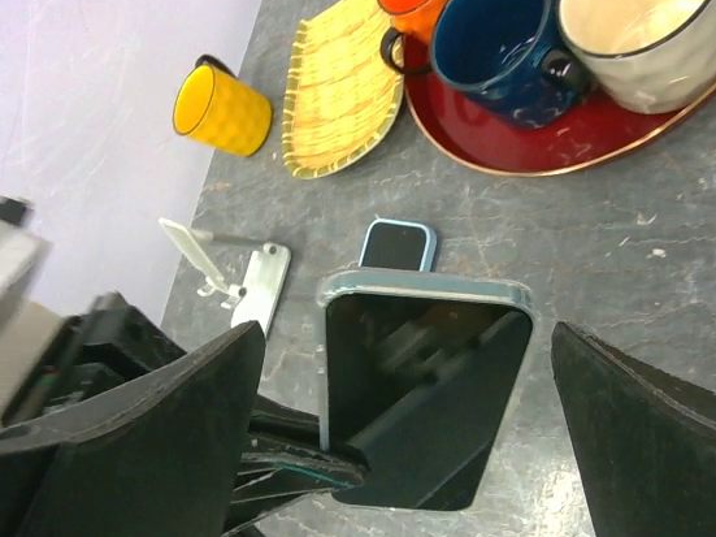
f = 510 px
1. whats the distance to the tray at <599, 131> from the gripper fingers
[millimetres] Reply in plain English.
Distance is 271 millimetres.
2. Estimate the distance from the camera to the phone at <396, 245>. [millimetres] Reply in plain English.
The camera is 446 millimetres from the phone at <396, 245>.
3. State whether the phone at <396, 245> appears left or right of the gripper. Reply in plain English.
My answer: left.
